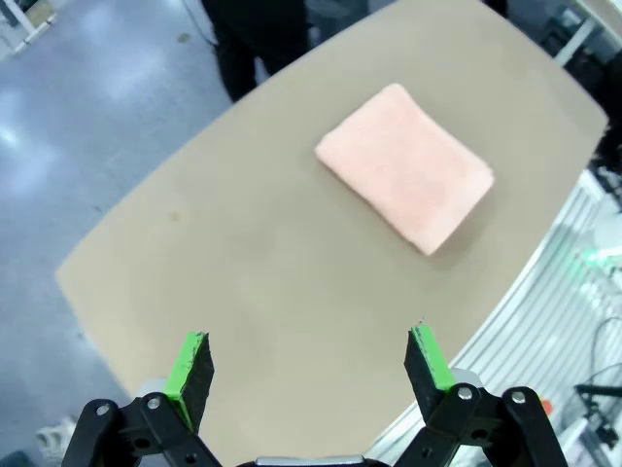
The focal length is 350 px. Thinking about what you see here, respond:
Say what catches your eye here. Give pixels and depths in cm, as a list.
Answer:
- towel [405,165]: 54.3 cm

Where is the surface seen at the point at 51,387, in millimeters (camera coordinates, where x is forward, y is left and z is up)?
(1265, 1251, -717)

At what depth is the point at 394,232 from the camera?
572mm

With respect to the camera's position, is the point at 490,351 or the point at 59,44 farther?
the point at 59,44

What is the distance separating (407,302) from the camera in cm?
54.5

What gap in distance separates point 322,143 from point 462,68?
39.7 cm

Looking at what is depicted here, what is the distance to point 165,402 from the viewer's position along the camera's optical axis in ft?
0.306

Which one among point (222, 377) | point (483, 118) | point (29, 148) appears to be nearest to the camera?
point (222, 377)

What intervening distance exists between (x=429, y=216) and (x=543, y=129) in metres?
0.411

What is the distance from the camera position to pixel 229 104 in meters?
1.620

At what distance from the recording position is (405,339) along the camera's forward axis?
1.739 ft

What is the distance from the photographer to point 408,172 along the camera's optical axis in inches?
21.27

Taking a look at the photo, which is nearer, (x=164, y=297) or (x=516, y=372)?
(x=164, y=297)

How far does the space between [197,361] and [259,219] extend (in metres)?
0.462

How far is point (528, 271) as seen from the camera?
713 millimetres

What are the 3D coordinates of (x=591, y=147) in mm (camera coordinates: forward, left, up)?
(630, -675, 220)

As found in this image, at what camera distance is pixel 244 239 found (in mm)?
564

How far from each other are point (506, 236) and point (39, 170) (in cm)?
214.5
